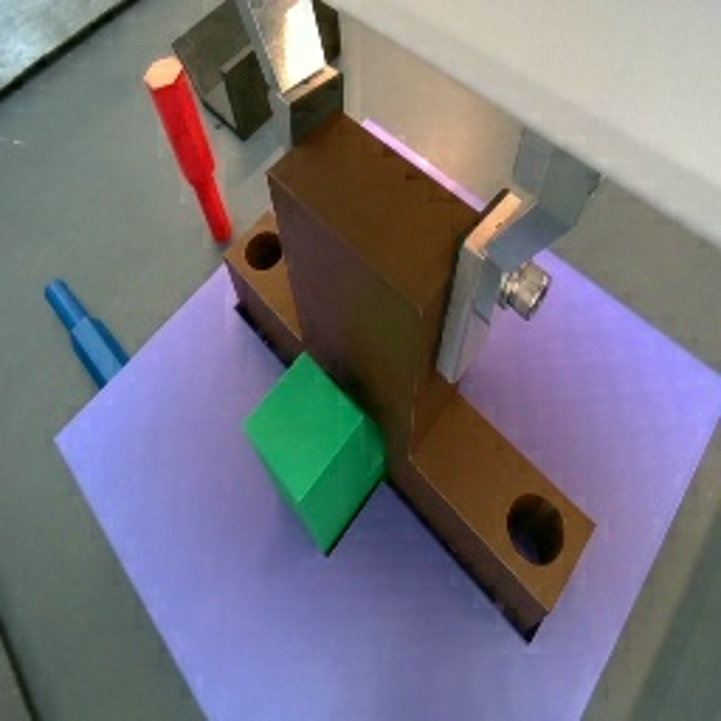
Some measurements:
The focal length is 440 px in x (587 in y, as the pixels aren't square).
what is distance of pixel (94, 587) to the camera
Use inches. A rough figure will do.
10 inches
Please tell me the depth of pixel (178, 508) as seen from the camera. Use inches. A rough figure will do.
8 inches
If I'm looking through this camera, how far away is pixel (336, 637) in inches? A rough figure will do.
7 inches
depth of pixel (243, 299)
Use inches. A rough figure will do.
9 inches
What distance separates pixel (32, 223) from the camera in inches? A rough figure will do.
14 inches
